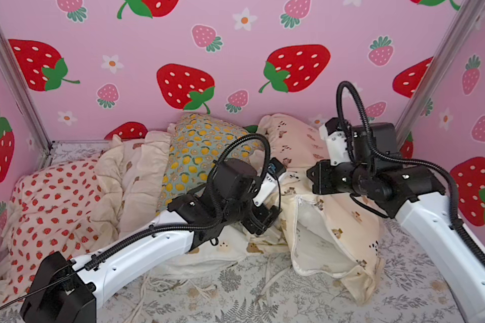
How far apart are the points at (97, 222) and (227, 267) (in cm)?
35.0
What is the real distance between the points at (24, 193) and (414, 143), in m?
1.195
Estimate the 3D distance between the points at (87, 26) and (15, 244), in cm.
58.9
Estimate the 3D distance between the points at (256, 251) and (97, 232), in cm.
40.9
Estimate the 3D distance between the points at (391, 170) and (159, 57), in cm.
70.4
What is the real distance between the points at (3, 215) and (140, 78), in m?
0.553
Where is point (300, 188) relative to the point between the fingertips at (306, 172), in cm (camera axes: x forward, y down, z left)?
-2.9, 3.6, 2.1
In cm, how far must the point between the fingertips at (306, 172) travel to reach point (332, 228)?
13.3
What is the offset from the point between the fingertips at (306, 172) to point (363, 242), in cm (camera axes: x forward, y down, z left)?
0.6, 15.7, -12.8
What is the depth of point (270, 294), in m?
0.911
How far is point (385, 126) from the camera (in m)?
0.595
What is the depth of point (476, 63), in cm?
91.9
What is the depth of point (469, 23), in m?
0.918
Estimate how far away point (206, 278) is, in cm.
93.6
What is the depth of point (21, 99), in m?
1.094
